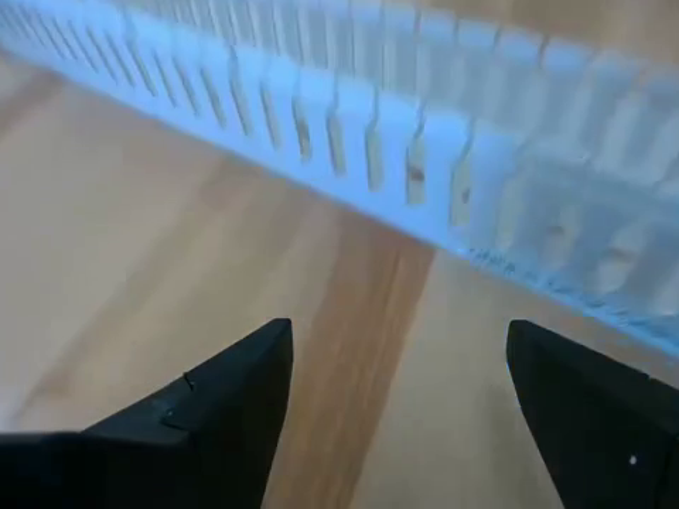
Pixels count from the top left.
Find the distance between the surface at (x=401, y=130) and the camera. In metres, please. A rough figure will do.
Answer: Looks like 0.12 meters.
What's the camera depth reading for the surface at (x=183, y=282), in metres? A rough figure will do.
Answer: Maybe 0.15 meters.
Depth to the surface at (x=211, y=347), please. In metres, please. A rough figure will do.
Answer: Roughly 0.14 meters from the viewpoint.
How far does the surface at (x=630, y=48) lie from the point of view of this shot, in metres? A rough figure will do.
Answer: Roughly 0.21 meters from the viewpoint.
